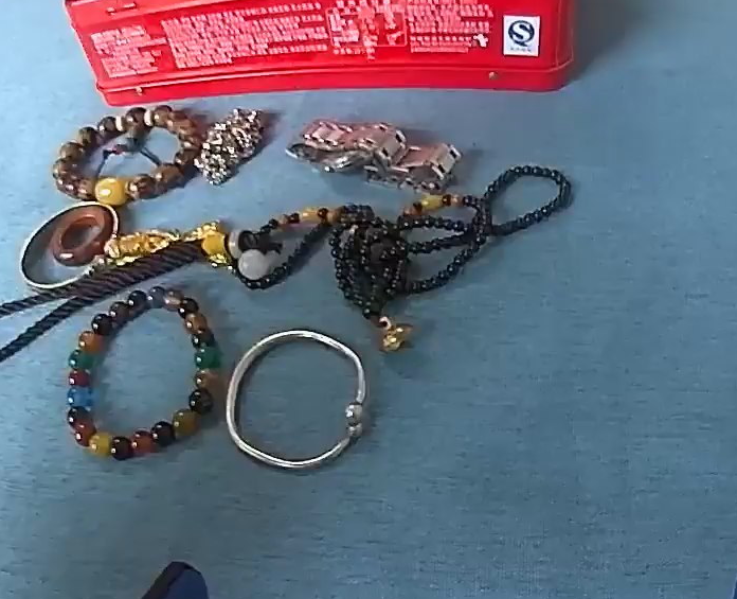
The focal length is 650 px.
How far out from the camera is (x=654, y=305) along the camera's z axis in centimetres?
20.0

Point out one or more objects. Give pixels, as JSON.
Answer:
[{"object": "silver bangle", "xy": [298, 400]}]

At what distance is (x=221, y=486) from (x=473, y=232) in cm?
12.0

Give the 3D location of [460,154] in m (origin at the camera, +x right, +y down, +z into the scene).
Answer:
(0.036, -0.059, 0.258)

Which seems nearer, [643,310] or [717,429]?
[717,429]

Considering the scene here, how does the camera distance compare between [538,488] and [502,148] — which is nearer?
[538,488]

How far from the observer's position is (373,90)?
0.295m

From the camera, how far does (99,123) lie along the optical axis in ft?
1.001

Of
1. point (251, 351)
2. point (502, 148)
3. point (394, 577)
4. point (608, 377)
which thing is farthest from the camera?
point (502, 148)

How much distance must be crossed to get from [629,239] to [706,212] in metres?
0.037

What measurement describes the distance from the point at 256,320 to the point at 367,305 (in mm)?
40

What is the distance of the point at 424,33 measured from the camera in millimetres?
268

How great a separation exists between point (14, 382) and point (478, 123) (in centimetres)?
21.5

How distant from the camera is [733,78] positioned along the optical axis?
0.912 ft

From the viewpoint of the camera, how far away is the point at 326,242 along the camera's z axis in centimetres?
23.8

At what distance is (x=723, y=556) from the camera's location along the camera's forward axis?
5.73 inches

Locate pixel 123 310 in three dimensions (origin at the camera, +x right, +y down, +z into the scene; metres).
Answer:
(-0.091, 0.002, 0.228)

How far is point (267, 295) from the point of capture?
22.6 centimetres
